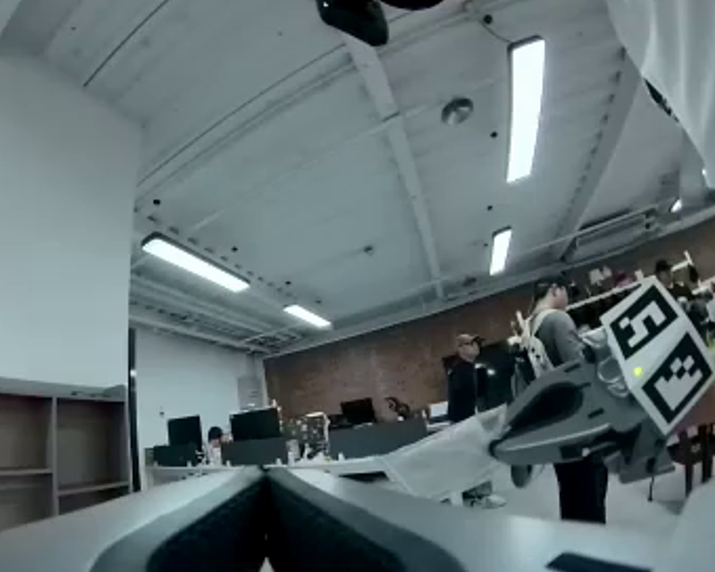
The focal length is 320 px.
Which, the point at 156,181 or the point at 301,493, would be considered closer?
the point at 301,493

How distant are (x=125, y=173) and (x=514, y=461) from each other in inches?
71.77

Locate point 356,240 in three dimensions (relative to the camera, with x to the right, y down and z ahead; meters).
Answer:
(-0.004, -0.508, 3.624)

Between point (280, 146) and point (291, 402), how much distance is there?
14.719ft

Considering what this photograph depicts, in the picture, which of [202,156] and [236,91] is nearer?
[236,91]

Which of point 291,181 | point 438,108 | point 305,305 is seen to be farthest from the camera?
point 305,305

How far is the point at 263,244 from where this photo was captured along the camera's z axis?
3.21m

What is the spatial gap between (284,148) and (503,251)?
3050 mm

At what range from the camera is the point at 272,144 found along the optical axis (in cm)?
209.0

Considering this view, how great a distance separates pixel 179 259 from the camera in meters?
2.18

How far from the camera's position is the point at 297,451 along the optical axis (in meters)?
2.76

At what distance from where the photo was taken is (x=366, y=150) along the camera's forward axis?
2432mm

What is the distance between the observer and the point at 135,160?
139.5 cm

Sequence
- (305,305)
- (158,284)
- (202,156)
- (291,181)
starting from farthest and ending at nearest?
(305,305) → (158,284) → (291,181) → (202,156)

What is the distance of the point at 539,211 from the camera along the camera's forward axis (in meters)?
3.99

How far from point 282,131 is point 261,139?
15.6 cm

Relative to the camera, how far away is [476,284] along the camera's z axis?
17.463 ft

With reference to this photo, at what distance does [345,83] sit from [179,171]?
50.99 inches

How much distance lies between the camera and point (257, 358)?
5376 millimetres

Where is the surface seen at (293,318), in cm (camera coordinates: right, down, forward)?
(-100.4, 52.0, 496.2)

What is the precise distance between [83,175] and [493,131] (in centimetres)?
289.4

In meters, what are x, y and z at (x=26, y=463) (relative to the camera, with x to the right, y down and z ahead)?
(-0.900, 0.514, 0.490)

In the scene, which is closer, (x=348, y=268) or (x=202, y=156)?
(x=202, y=156)
